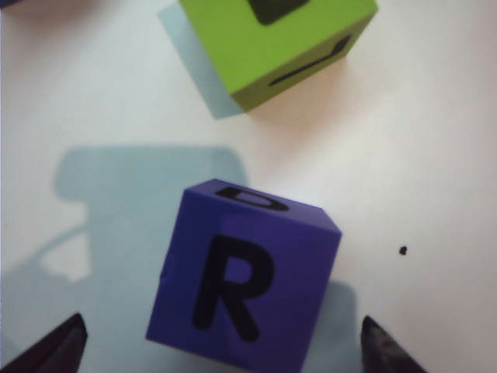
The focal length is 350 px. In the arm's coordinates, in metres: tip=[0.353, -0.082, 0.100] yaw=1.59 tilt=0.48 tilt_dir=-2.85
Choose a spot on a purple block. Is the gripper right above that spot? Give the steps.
Purple block: at (245, 275)
Where the gripper would land: (235, 301)
Gap right in the image: about 0.003 m
Gap up in the image: about 0.009 m
Image right, in the arm's axes = (cos(yaw), sin(yaw)) = (cos(1.59), sin(1.59)) = (-0.019, 1.000)
Image up, in the arm's axes = (-sin(yaw), cos(yaw)) = (-1.000, -0.019)
Move = gap right * image right + gap up * image up = 0.003 * (-0.019, 1.000) + 0.009 * (-1.000, -0.019) = (-0.009, 0.003) m
Target = tip + move = (0.353, -0.082) + (-0.009, 0.003) = (0.344, -0.079) m
Length of the move = sqrt((-0.009)^2 + 0.003^2) = 0.009 m
Lined up (within 0.02 m)? 0.009 < 0.02, so yes
